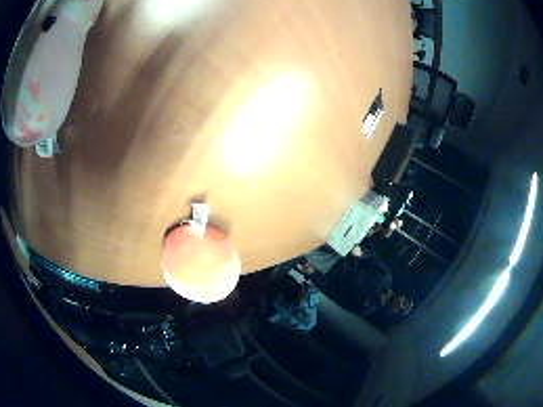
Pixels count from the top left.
camera range to the spot at pixel (x=198, y=120) (cm) ... 14.8
camera range to the spot at pixel (x=248, y=252) (cm) ... 44.5
camera range to the spot at pixel (x=206, y=129) (cm) ... 16.1
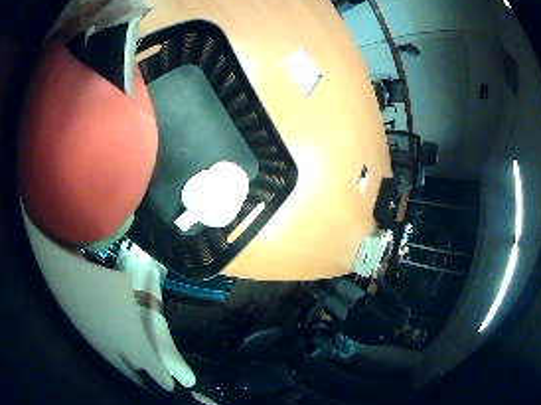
camera range to the spot at pixel (x=411, y=210) (cm) ... 347.6
camera range to the spot at pixel (x=291, y=190) (cm) ... 30.6
camera range to the spot at pixel (x=356, y=228) (cm) ... 100.9
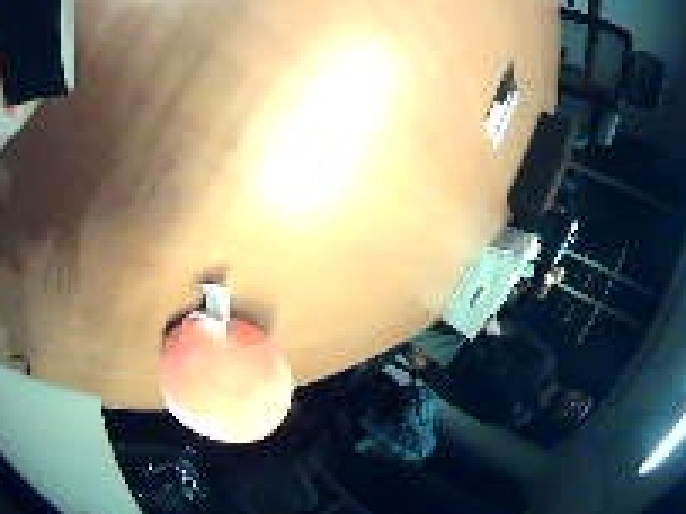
camera range to the spot at pixel (x=542, y=106) (cm) ... 73.7
camera range to the spot at pixel (x=255, y=113) (cm) ... 14.8
camera range to the spot at pixel (x=468, y=62) (cm) ... 25.7
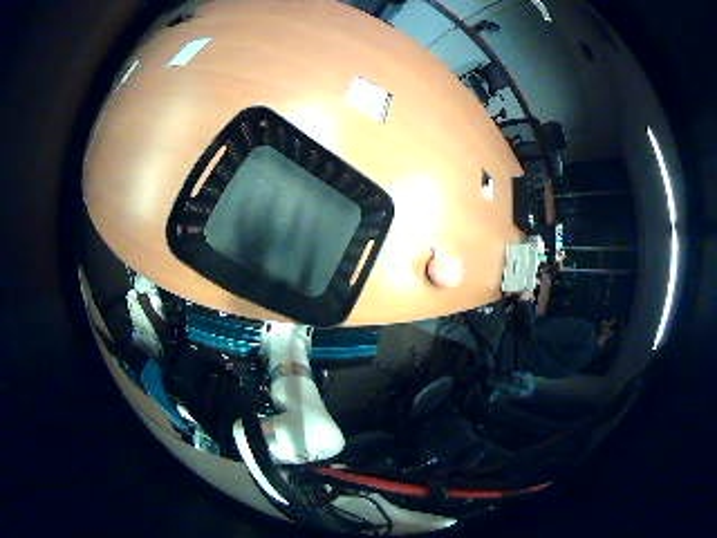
camera range to the spot at pixel (x=290, y=142) (cm) ... 29.7
camera range to the spot at pixel (x=520, y=171) (cm) ... 135.9
camera range to the spot at pixel (x=370, y=370) (cm) ... 126.5
